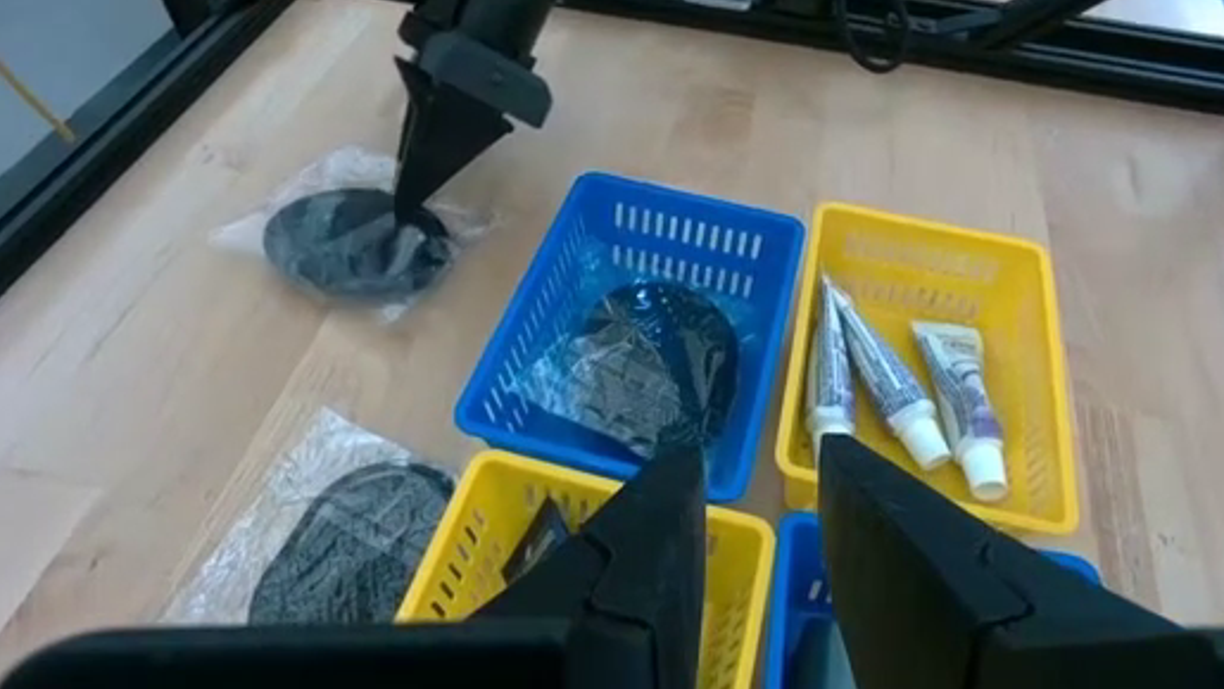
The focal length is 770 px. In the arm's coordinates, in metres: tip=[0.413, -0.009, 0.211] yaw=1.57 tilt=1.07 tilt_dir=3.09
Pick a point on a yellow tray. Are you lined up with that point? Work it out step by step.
Yellow tray: pixel (1001, 274)
Where the gripper would land if it went straight down: below the picture
Offset right in the picture ≈ 0.157 m
Offset up in the picture ≈ 0.207 m
Picture right, in the arm's axes = (cos(yaw), sin(yaw)) = (cos(1.57), sin(1.57)) = (0.001, 1.000)
Picture up, in the arm's axes = (-sin(yaw), cos(yaw)) = (-1.000, 0.001)
Move = offset right × picture right + offset up × picture up = 0.157 × (0.001, 1.000) + 0.207 × (-1.000, 0.001) = (-0.207, 0.157) m
Target = tip + move = (0.413, -0.009) + (-0.207, 0.157) = (0.206, 0.148) m
Distance to move = √((-0.207)² + 0.157²) = 0.260 m
Lined up (within 0.02 m)? 0.260 ≥ 0.02, so no
